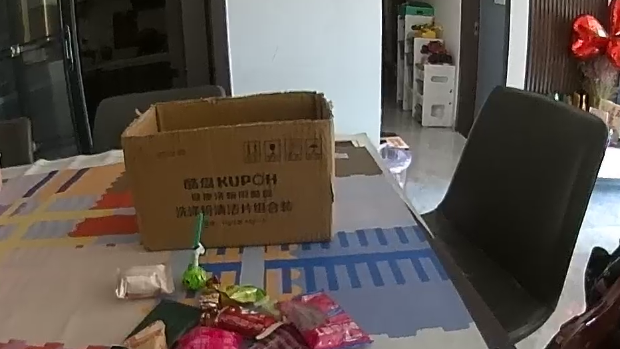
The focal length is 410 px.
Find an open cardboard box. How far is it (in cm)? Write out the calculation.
Location: (232, 182)
Edge pixels: (128, 179), (334, 165)
Span in pixels = √((334 − 128)² + (179 − 165)²) = 206 px
Physical span ≈ 22.8 cm
Depth = focal length × physical span / span in pixels = 410 × 22.8 / 206 = 45.4 cm
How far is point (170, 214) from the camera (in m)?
0.452
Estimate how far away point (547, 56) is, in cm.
215.9
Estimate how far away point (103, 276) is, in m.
0.433
